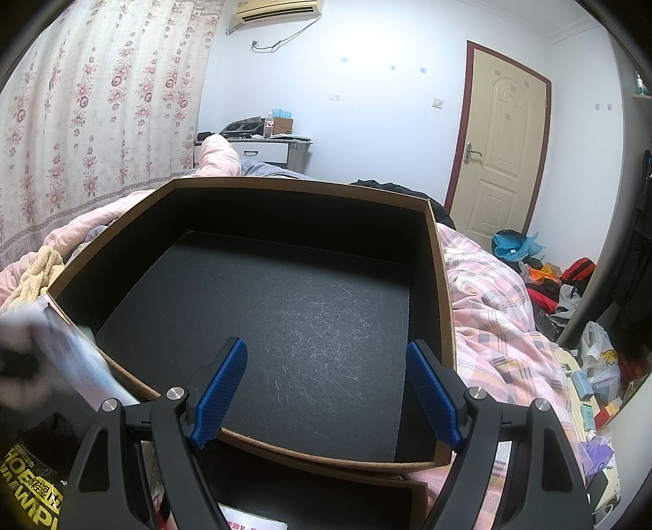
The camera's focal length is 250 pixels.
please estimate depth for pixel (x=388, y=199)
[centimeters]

25.5 centimeters

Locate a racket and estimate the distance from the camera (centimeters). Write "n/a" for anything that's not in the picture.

n/a

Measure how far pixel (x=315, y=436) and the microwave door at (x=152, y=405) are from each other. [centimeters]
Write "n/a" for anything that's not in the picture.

n/a

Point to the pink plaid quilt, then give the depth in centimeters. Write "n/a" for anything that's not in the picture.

(x=489, y=294), 32.1 centimeters

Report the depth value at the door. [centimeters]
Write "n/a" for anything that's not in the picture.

160.3 centimeters

